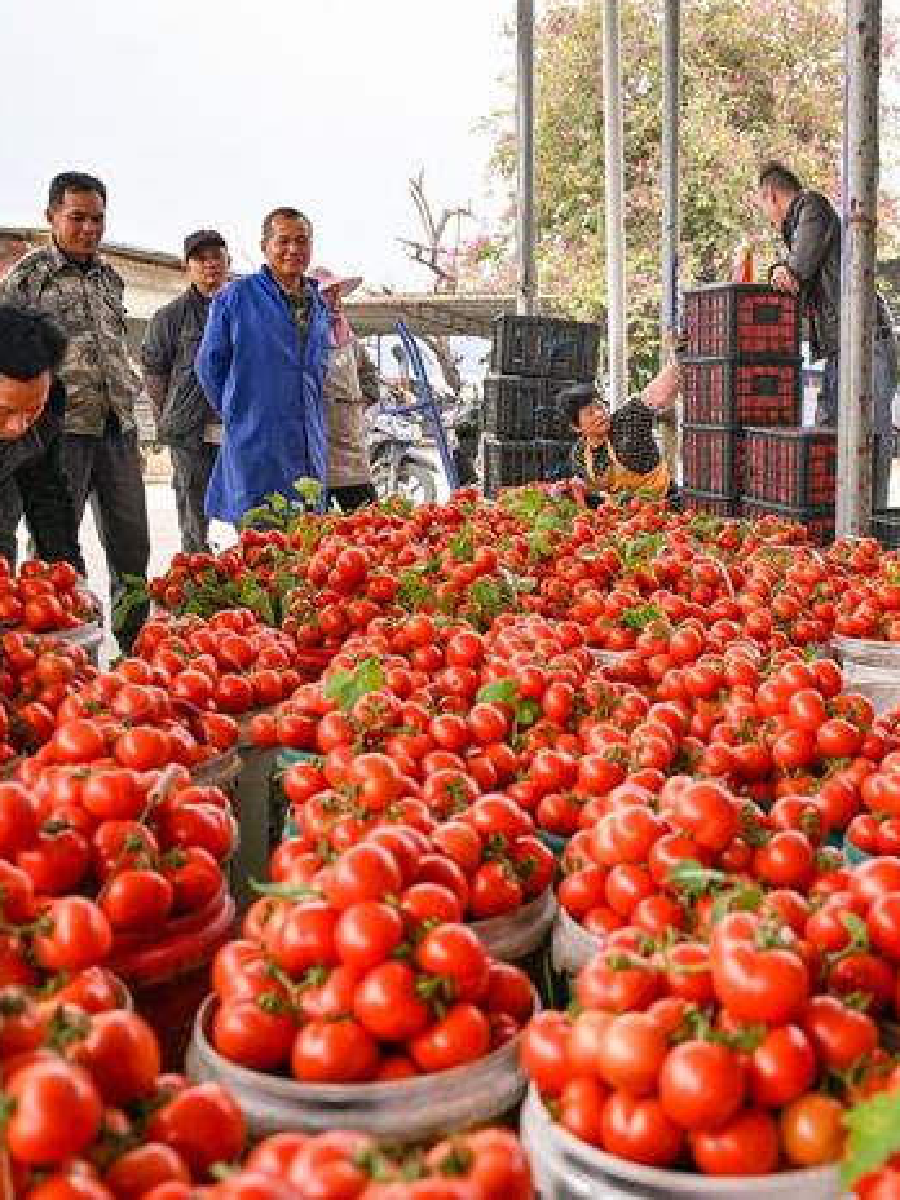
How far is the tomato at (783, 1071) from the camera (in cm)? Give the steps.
Endpoints: (783, 1026), (782, 1107)
Actual span: about 8.7 cm
Apparent span = sqrt((783 - 782)^2 + (1107 - 1026)^2) = 81 px
Focal length: about 1300 px
Distance = focal length * actual span / apparent span = 1300 * 8.7 / 81 = 139.6 cm
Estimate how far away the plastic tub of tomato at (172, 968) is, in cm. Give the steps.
Endpoints: (231, 896), (164, 1062)
Actual span: about 27.6 cm
Apparent span = sqrt((231 - 164)^2 + (1062 - 896)^2) = 179 px
Distance = focal length * actual span / apparent span = 1300 * 27.6 / 179 = 200.4 cm
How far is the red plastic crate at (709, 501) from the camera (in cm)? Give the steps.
Endpoints: (679, 498), (740, 508)
Actual span: about 36.5 cm
Apparent span = sqrt((740 - 679)^2 + (508 - 498)^2) = 62 px
Distance = focal length * actual span / apparent span = 1300 * 36.5 / 62 = 765.3 cm
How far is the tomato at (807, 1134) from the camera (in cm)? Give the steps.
Endpoints: (811, 1093), (811, 1167)
Actual span: about 7.8 cm
Apparent span = 1167 - 1093 = 74 px
Distance = focal length * actual span / apparent span = 1300 * 7.8 / 74 = 137.0 cm
